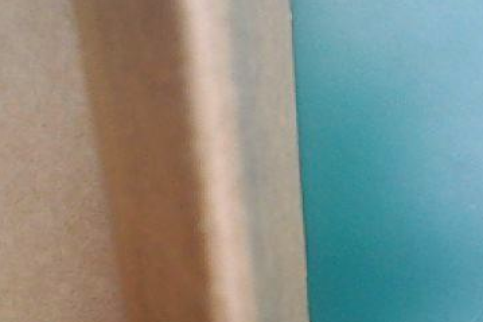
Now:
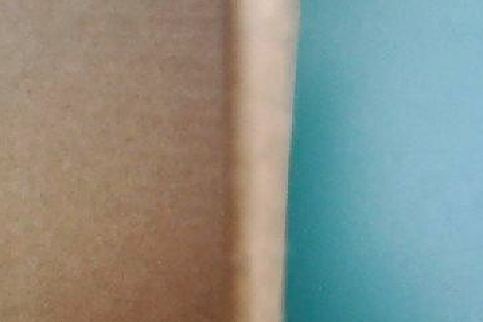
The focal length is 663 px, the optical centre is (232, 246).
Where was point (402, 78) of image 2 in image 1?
out of view
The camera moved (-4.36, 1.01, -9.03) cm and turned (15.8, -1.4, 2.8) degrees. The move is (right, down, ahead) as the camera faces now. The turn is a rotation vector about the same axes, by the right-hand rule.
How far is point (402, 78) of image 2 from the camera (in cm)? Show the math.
Same point in image 1: out of view, so can't triangulate
Depth by eye ≈ 25.2 cm
